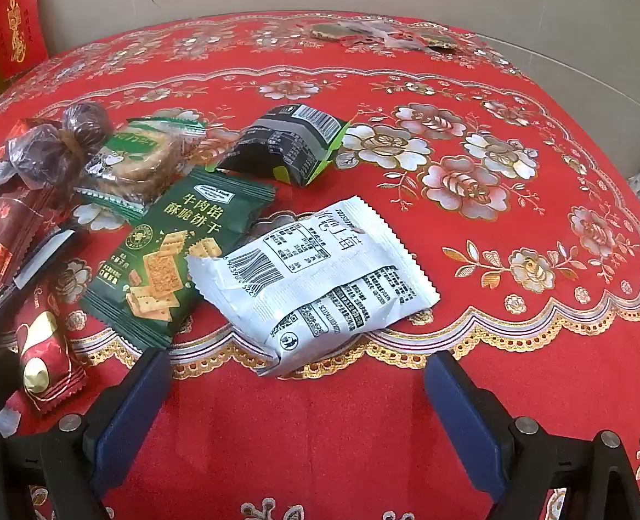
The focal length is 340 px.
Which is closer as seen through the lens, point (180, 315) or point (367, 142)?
point (180, 315)

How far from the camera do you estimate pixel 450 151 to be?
0.205 metres

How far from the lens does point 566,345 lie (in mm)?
124

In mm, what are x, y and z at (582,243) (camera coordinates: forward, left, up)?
(164, -164, 11)

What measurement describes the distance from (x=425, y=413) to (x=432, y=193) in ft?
0.383

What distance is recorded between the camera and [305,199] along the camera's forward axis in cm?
16.7

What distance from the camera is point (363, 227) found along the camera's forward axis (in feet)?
0.470

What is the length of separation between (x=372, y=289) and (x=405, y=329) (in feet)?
0.079

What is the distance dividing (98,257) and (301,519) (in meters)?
0.143

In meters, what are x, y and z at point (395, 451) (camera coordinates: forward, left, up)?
(0.099, -0.026, -0.064)

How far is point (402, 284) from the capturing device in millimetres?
126

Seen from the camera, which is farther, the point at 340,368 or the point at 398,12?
the point at 398,12

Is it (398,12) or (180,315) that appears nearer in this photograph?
(180,315)

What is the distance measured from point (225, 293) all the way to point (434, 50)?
409 millimetres

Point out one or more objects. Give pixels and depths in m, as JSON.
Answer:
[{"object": "red-gold candy", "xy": [44, 360], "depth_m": 0.094}, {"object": "green cracker packet", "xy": [176, 261], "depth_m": 0.128}, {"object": "black-and-green packet", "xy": [291, 146], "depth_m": 0.151}, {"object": "white packet", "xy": [318, 283], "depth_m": 0.115}]

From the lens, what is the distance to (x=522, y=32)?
1.541ft

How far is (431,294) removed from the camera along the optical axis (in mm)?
130

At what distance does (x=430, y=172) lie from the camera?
18.9cm
